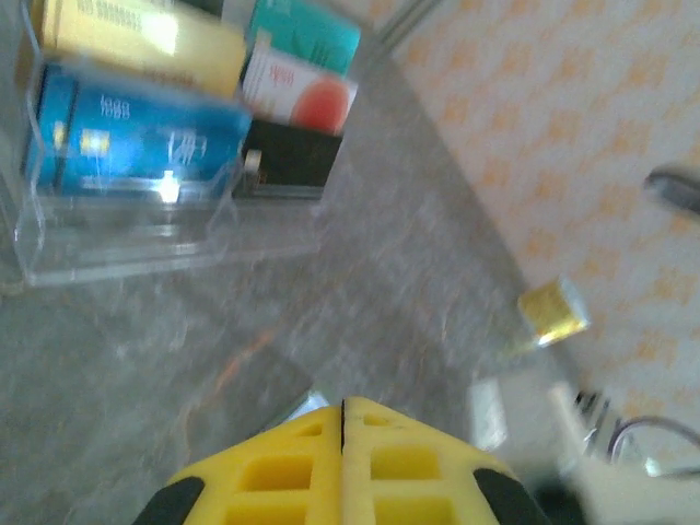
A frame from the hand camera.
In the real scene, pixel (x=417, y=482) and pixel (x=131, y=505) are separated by 6.3 in, point to point.
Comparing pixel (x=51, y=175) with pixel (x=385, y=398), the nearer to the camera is pixel (x=51, y=175).
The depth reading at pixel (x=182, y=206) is 9.5 in.
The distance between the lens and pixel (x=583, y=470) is 4.0 in.
